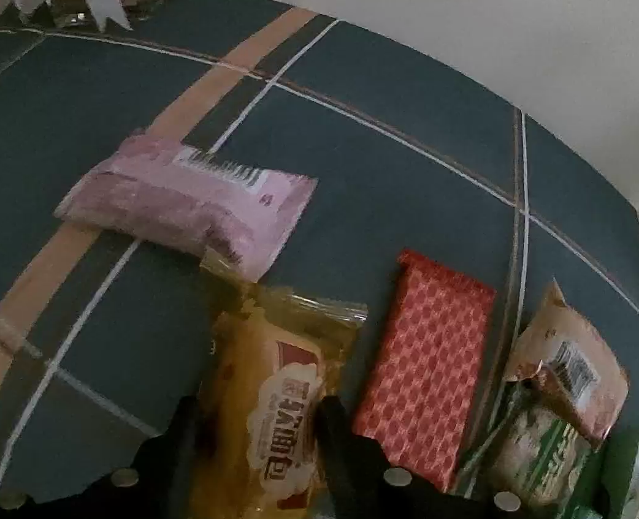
the yellow bread packet at 275,380 compared to the pink packet at 191,202, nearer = yellow bread packet
depth offset the red packet at 427,361 relative to the spot at 194,414 (inches) = 2.7
the spot at 35,443 camera depth (inches) = 4.4
farther item, the spot at 267,350 vs the spot at 438,187 = spot at 438,187
depth to the spot at 452,159 (inches) = 9.9
